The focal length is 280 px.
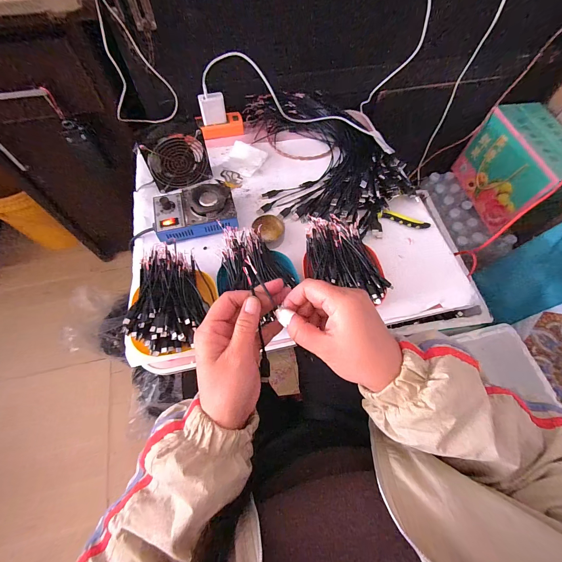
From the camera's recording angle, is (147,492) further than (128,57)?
No

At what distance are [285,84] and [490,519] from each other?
80.8cm

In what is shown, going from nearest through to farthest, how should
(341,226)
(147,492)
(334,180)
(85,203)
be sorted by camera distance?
1. (147,492)
2. (341,226)
3. (334,180)
4. (85,203)

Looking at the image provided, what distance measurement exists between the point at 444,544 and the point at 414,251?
45.1cm

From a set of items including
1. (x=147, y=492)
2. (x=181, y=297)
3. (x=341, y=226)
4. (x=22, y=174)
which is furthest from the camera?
(x=22, y=174)

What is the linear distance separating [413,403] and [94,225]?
1098 millimetres

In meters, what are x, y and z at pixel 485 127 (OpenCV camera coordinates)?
(0.645, -0.484, 0.869)

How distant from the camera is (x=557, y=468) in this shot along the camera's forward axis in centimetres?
22.9

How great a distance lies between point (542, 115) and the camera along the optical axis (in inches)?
32.67

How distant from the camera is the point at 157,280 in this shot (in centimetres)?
43.9

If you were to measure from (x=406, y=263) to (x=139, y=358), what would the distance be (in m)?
0.49

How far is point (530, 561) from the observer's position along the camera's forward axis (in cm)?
16.0

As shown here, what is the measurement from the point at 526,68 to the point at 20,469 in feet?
6.60

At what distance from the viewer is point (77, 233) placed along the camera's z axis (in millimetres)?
958

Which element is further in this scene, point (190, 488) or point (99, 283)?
point (99, 283)

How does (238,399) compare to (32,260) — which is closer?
(238,399)

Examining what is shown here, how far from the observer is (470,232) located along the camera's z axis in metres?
0.92

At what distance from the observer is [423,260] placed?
530mm

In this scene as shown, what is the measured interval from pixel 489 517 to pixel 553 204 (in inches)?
36.93

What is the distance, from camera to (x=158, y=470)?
229mm

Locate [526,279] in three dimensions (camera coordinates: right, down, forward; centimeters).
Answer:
(65.1, -0.4, 73.3)

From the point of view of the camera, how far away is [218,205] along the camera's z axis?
520 millimetres

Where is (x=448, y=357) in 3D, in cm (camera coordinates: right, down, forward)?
(14.3, 6.5, 23.6)
